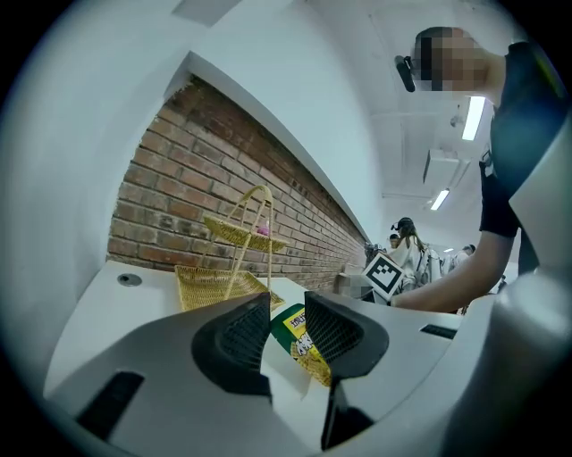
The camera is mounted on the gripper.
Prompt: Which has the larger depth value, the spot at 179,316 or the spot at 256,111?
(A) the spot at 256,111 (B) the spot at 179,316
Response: (A) the spot at 256,111

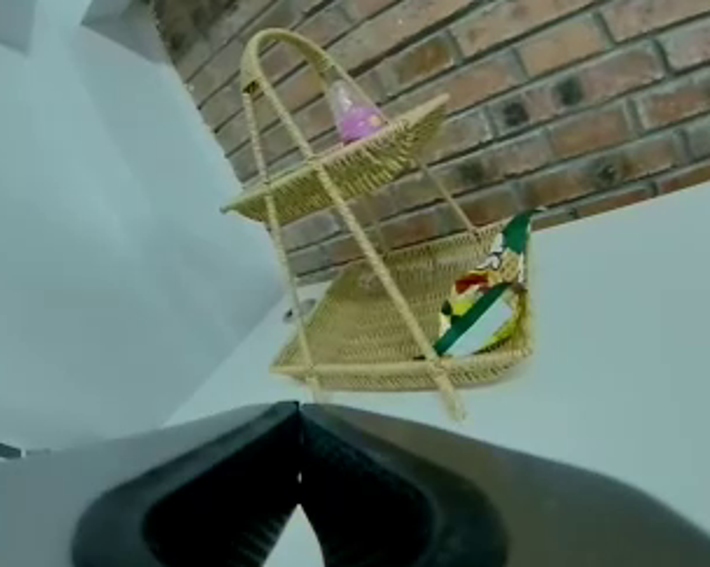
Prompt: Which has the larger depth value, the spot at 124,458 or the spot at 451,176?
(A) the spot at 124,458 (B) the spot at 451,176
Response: (B) the spot at 451,176

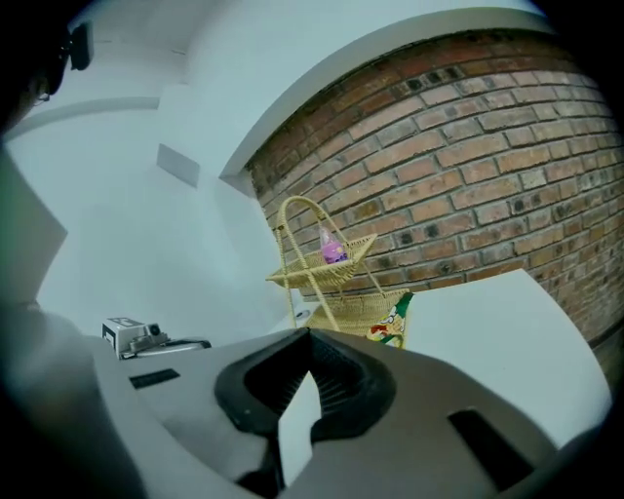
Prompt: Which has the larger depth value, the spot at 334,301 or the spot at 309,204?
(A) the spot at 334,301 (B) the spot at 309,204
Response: (A) the spot at 334,301

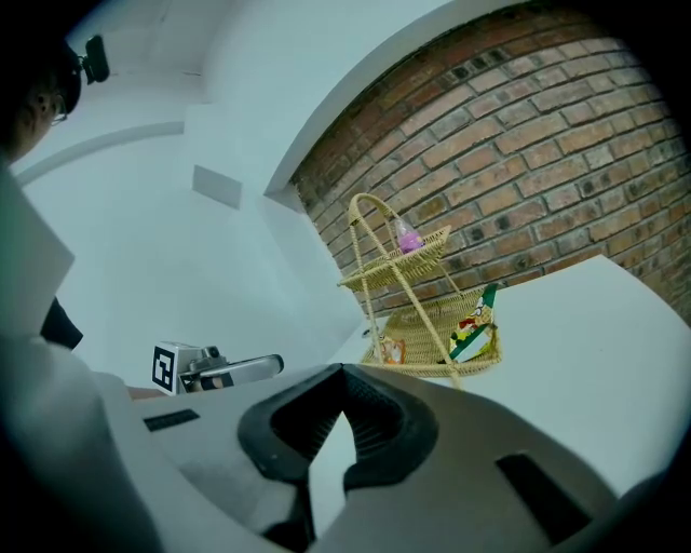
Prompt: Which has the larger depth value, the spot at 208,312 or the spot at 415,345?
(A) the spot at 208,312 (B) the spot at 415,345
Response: (A) the spot at 208,312

